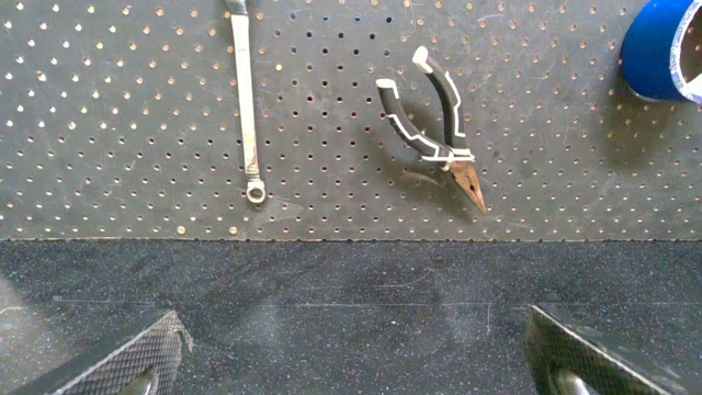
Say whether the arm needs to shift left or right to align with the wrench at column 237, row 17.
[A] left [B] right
[A]
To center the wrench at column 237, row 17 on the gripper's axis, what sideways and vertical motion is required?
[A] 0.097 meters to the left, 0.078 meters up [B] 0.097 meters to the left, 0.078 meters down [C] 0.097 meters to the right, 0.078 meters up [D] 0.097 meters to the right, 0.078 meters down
[A]
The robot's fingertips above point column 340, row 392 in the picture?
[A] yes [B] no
[A]
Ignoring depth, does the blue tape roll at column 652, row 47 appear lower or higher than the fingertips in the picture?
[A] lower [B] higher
[B]
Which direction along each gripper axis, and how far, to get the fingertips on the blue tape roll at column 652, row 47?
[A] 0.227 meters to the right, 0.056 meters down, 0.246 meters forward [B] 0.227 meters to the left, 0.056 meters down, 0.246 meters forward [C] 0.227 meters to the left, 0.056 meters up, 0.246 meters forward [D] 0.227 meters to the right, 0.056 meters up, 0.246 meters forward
[D]
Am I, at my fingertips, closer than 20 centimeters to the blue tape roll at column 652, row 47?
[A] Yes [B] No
[B]
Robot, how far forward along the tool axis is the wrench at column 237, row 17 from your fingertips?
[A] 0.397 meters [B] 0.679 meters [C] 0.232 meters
[C]
